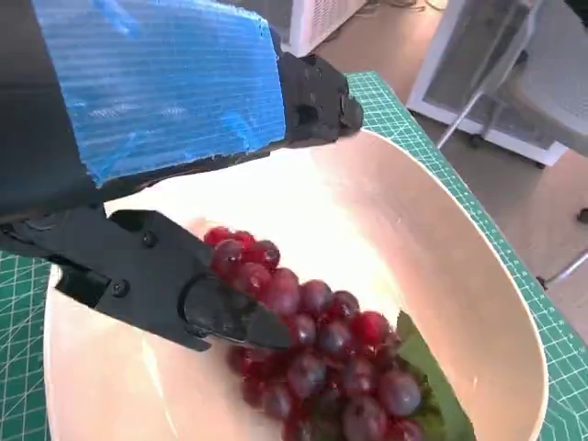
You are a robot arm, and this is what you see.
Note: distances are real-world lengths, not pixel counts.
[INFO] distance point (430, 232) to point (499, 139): 138 cm
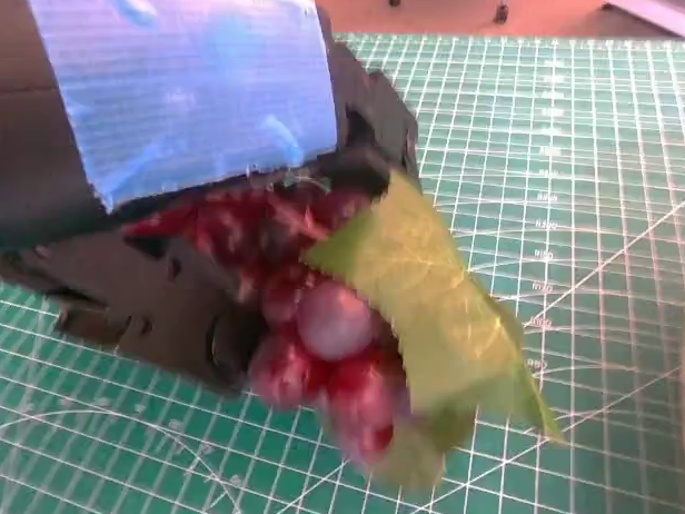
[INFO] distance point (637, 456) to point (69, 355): 20 cm
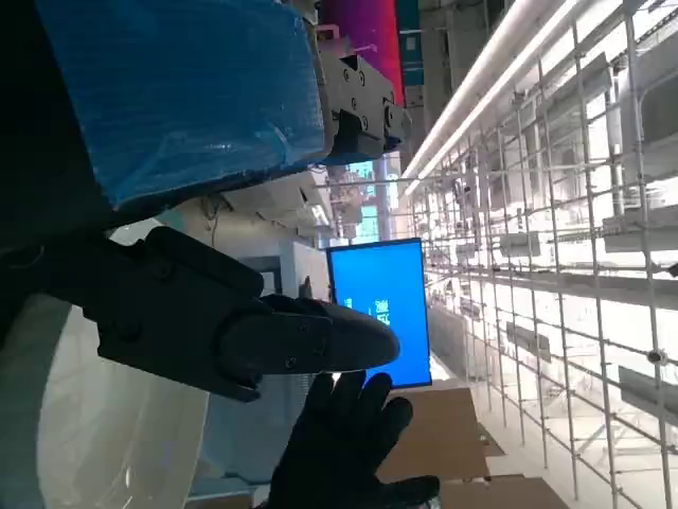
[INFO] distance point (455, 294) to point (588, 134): 305 cm
